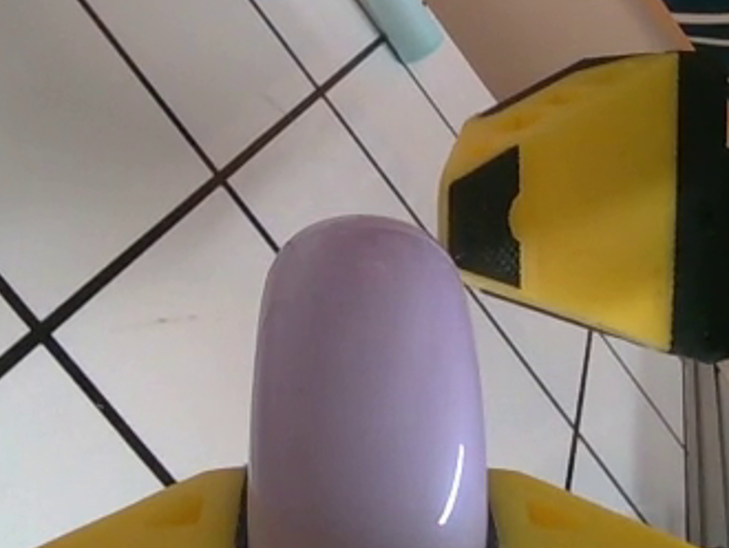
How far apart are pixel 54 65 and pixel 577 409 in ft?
0.974

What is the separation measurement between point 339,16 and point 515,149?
0.306 meters

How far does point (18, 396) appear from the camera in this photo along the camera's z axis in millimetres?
202

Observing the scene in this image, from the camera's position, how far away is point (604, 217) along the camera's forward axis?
15.9cm

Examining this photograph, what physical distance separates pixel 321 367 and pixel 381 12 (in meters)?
0.405

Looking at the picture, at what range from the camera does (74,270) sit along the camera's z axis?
0.755 ft

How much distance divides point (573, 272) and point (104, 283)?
5.25 inches

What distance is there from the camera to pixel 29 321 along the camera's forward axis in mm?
213

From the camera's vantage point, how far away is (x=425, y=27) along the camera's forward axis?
1.492 ft

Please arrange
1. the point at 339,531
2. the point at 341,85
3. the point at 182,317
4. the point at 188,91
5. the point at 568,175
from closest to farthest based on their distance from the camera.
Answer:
1. the point at 339,531
2. the point at 568,175
3. the point at 182,317
4. the point at 188,91
5. the point at 341,85

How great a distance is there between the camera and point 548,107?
15.8 cm

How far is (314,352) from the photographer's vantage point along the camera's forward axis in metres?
0.072

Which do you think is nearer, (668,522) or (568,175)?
(568,175)

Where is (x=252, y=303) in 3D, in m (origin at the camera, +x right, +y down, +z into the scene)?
(-0.036, 0.009, 0.281)

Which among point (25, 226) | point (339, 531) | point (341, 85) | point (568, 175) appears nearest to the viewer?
point (339, 531)

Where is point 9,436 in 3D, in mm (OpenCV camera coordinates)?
(-79, 36, 196)

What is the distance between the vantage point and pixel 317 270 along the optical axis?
77mm

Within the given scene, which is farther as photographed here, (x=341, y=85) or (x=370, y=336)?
(x=341, y=85)

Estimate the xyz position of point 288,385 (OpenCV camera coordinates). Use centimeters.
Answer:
(-0.6, 0.9, 7.2)

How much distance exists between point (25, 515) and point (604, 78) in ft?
0.495

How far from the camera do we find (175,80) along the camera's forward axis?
0.988 feet

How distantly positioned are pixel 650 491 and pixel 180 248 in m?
0.304

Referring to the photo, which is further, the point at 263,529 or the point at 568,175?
the point at 568,175
